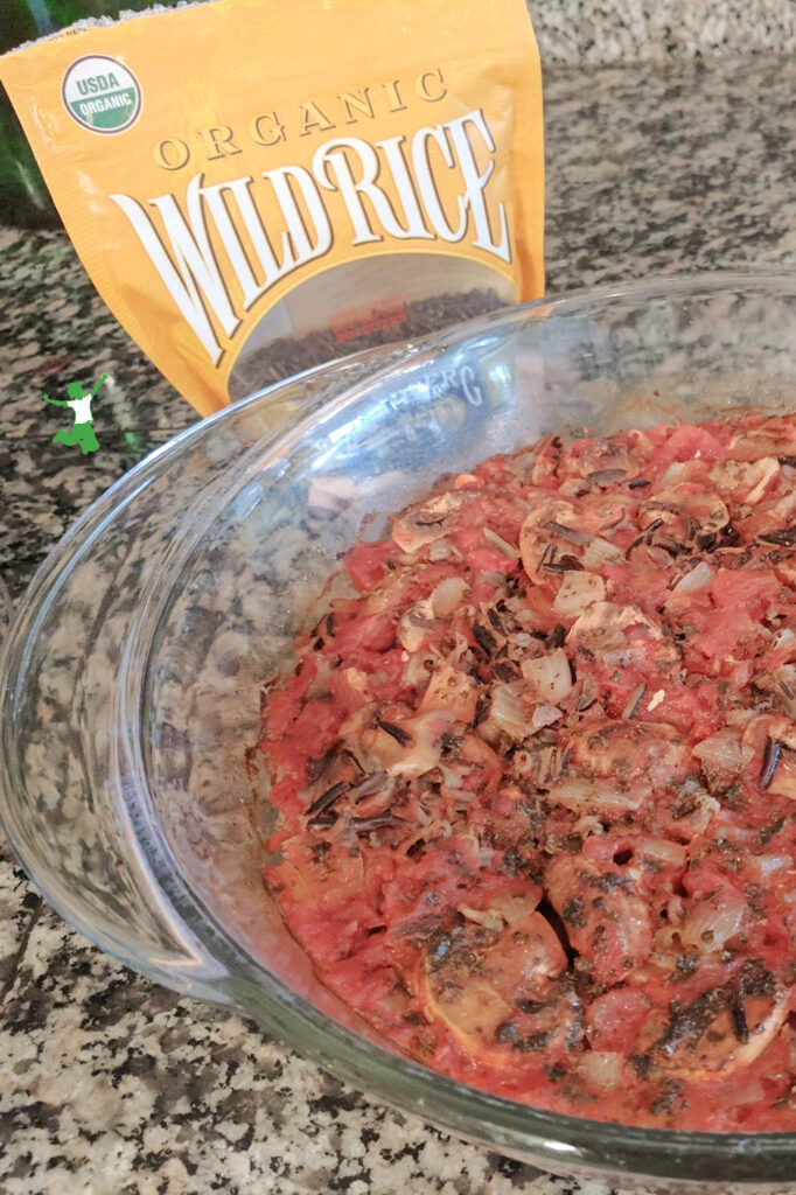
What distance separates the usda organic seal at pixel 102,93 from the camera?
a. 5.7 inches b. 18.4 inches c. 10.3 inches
b. 18.4 inches
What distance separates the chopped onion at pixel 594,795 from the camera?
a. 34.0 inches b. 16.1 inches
b. 16.1 inches
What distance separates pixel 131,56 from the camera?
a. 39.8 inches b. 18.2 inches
b. 18.2 inches
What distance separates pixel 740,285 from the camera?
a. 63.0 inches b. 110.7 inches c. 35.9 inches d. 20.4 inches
d. 20.4 inches
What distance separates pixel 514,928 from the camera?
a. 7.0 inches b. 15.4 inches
b. 15.4 inches
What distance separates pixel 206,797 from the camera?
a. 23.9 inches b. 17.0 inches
b. 17.0 inches
